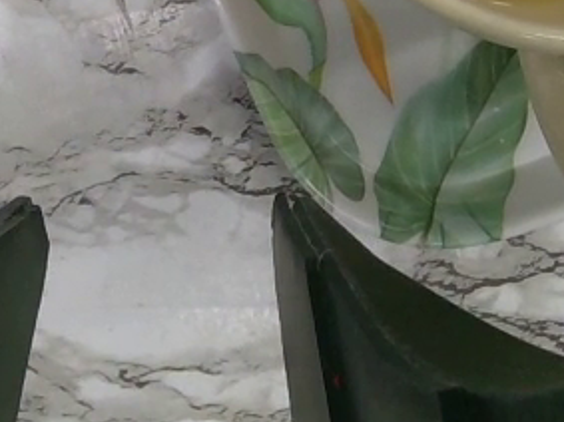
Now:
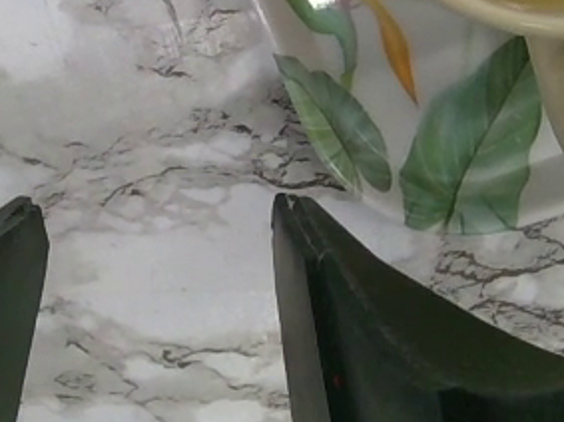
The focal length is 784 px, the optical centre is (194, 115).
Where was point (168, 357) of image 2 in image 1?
[125, 376]
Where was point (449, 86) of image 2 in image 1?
[427, 83]
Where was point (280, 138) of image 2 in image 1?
[242, 140]
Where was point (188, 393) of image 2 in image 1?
[147, 414]
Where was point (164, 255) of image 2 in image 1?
[118, 268]
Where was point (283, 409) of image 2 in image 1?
out of view
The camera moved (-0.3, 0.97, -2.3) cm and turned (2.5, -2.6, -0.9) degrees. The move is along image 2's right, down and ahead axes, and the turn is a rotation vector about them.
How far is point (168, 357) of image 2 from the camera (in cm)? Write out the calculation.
Same point in image 1: (125, 376)
Lens distortion: small
Corrected for the turn = (125, 376) rotated by (-2.5, 2.6, 0.9) degrees = (156, 413)
Disparity in y = 413 - 357 = 56 px
Pixels from centre = 413 - 115 = 298 px
Depth = (focal length · move down - pixels from centre · move ahead) / disparity = (784 · 0.97 - 298 · (-2.3)) / 56 = (760.48 - (-685.4)) / 56 = 1445.88 / 56 = 25.8 cm
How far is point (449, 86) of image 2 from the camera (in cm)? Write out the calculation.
Same point in image 1: (427, 83)
Lens distortion: small
Corrected for the turn = (427, 83) rotated by (-2.5, 2.6, 0.9) degrees = (466, 121)
Disparity in y = 121 - 86 = 35 px
Pixels from centre = 121 - 115 = 6 px
Depth = (focal length · move down - pixels from centre · move ahead) / disparity = (784 · 0.97 - 6 · (-2.3)) / 35 = (760.48 - (-13.8)) / 35 = 774.28 / 35 = 22.1 cm
